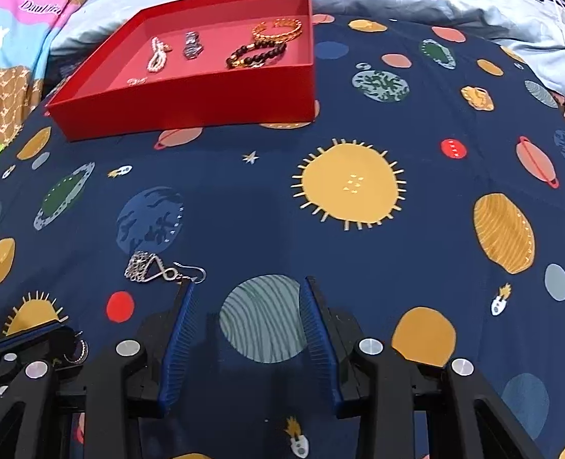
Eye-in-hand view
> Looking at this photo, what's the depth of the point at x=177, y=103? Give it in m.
~0.215 meters
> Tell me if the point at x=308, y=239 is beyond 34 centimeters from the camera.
nope
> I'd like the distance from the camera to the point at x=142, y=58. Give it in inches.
~13.0 inches
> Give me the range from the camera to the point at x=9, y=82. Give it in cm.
~34.0 centimeters
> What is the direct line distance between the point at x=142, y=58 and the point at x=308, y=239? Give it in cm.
~32.9 centimeters
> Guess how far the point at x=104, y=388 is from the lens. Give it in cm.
~5.9 centimeters
